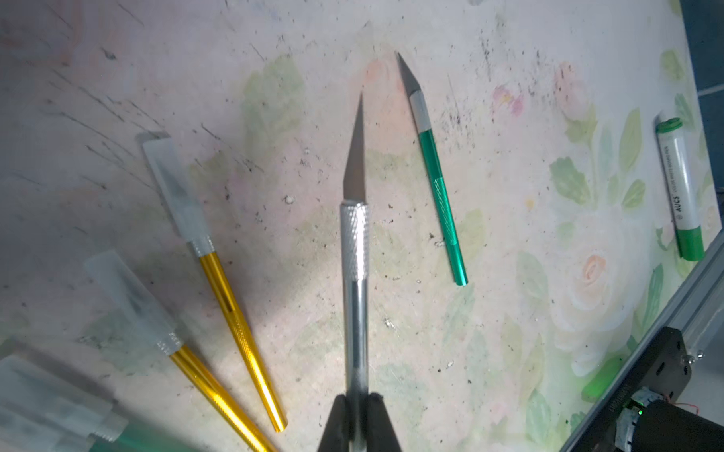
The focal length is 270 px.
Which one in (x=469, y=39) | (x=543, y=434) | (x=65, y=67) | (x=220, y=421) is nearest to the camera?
(x=65, y=67)

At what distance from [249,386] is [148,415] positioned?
42 millimetres

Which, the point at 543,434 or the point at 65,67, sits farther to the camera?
the point at 543,434

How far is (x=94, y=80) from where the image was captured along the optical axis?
107mm

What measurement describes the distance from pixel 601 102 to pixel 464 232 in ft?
0.532

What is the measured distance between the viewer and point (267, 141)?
13.0cm

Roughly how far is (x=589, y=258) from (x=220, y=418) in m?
0.284

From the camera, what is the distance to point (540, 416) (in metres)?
0.211

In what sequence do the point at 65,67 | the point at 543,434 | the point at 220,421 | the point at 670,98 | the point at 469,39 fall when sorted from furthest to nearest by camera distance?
1. the point at 670,98
2. the point at 543,434
3. the point at 469,39
4. the point at 220,421
5. the point at 65,67

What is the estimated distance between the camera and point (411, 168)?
0.525 feet

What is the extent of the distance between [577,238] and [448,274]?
0.417ft

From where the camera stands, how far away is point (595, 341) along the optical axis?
0.764 feet

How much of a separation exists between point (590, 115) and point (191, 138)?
10.79 inches

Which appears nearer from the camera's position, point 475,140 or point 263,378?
point 263,378

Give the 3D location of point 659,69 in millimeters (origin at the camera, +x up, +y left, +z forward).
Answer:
(127, -259, 247)

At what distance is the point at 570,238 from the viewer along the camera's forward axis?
0.706 ft

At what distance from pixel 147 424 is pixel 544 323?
0.844 feet

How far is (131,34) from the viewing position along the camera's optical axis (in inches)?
4.36

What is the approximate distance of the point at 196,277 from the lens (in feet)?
0.395

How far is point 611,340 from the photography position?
0.241 m

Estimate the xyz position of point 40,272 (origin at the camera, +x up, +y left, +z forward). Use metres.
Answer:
(-0.017, 0.124, 0.101)

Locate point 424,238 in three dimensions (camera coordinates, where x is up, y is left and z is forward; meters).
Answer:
(-0.008, -0.038, 0.165)

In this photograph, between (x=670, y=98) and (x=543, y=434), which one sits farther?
(x=670, y=98)
